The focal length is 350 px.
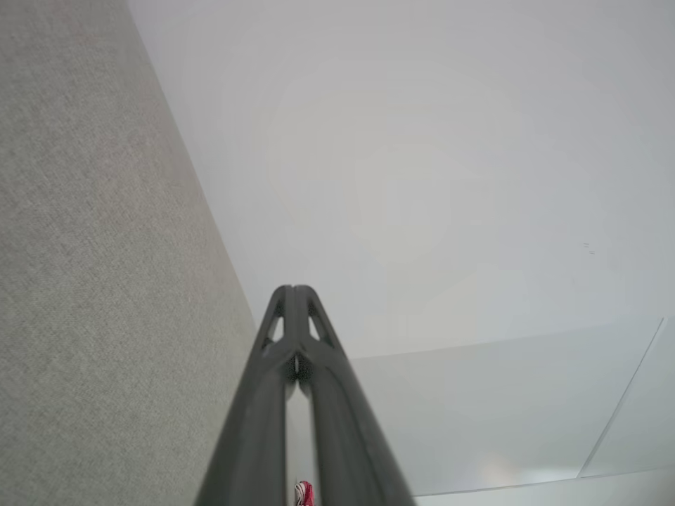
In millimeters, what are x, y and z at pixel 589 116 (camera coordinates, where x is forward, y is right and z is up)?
(533, 366, 200)

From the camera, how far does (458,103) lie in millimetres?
523

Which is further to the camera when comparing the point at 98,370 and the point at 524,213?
the point at 524,213

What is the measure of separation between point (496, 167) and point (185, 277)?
512mm

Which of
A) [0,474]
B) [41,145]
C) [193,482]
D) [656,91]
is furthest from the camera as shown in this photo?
[656,91]

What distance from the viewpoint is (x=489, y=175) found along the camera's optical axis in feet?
1.957

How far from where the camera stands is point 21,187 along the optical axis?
0.151 m

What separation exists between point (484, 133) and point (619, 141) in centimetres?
20.4

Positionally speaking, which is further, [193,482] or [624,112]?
[624,112]

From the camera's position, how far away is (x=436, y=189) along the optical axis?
2.020 feet

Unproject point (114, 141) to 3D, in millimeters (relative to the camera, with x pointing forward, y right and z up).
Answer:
(235, -165, 83)

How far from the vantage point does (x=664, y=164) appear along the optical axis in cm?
58.2

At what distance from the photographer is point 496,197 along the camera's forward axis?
622mm

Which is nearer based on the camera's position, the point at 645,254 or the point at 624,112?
the point at 624,112

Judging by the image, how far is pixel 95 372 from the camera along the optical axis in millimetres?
184

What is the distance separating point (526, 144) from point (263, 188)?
1.416 ft

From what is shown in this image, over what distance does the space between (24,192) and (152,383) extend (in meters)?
0.148

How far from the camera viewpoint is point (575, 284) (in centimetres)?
74.8

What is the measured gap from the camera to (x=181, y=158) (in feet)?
1.192

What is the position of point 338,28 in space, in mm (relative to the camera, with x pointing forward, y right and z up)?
(472, 1, 313)

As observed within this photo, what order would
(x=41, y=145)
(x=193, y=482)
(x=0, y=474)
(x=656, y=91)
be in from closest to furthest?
(x=0, y=474), (x=41, y=145), (x=193, y=482), (x=656, y=91)

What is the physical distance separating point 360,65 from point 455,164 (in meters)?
0.219
